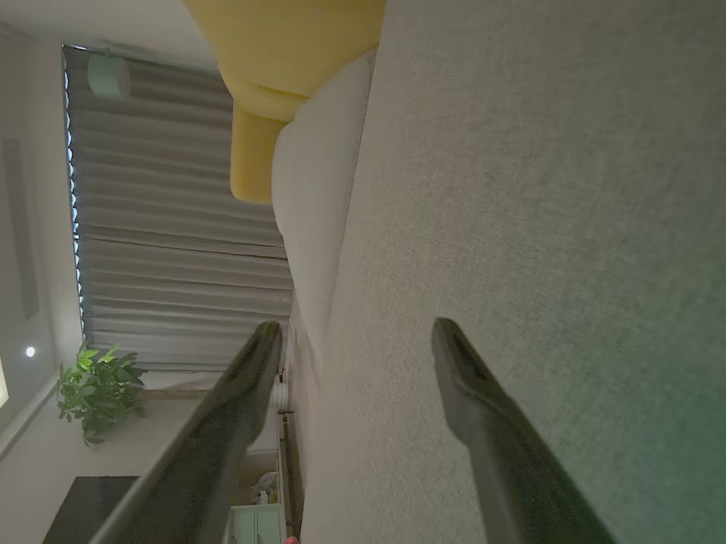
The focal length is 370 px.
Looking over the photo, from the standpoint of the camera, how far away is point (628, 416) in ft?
0.332

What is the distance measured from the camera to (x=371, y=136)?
342 millimetres

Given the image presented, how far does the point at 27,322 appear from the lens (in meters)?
3.036

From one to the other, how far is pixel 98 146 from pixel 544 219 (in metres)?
4.034

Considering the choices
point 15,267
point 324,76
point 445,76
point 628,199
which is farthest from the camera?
point 15,267

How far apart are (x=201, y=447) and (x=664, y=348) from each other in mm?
112

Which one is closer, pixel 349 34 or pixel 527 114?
pixel 527 114

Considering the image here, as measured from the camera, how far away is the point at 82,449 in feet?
9.075

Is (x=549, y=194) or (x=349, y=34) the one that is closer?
(x=549, y=194)

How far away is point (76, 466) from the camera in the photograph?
260.1 centimetres

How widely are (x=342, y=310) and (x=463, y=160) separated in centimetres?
21.1

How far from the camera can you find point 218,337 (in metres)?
3.935

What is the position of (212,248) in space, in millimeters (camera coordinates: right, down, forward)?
(-1483, -233, 3666)

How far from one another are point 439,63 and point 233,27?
0.714 meters

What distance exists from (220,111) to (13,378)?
2869 mm

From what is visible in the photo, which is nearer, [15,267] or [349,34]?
[349,34]

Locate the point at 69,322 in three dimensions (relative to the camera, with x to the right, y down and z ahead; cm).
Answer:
(-283.7, 48.1, 343.7)

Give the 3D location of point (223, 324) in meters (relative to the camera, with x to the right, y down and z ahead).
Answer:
(-1.492, 0.563, 3.907)

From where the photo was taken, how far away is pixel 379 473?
230mm

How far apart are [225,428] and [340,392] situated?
271 mm

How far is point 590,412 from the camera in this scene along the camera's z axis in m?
0.112

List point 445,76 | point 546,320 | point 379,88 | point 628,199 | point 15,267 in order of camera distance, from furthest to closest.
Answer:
point 15,267, point 379,88, point 445,76, point 546,320, point 628,199

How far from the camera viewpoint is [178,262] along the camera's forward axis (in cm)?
362.9
